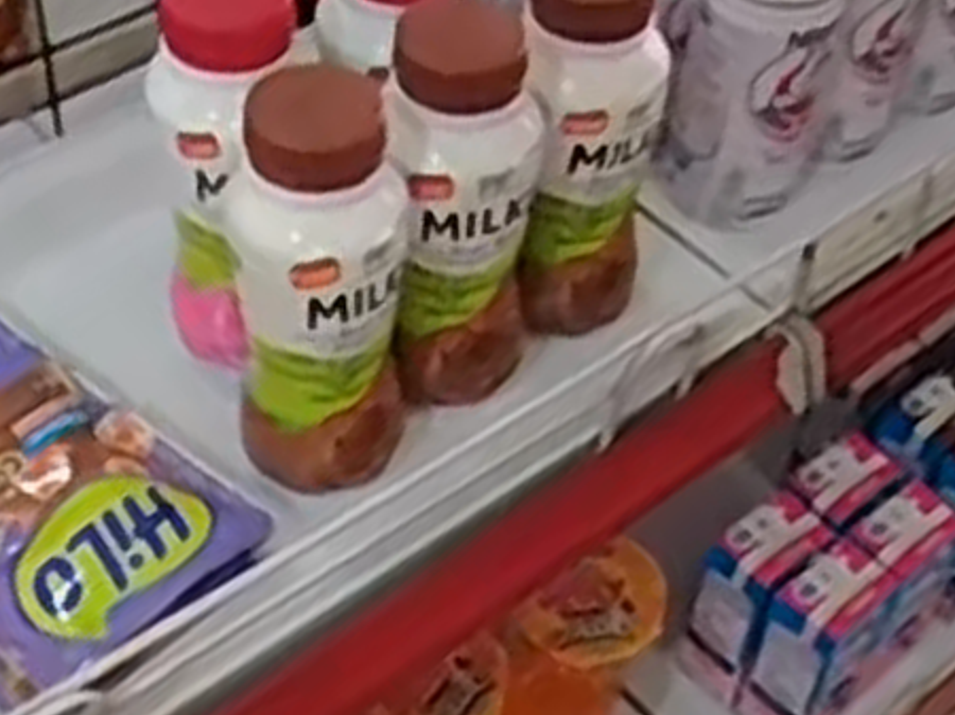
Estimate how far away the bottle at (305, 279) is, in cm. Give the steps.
Endpoints: (316, 62), (316, 493)
Physical size ≈ 12.9 cm
Size in pixels = 493 - 62 = 431 px
Focal length ≈ 1700 px
Depth = focal length × physical size / size in pixels = 1700 × 12.9 / 431 = 50.9 cm
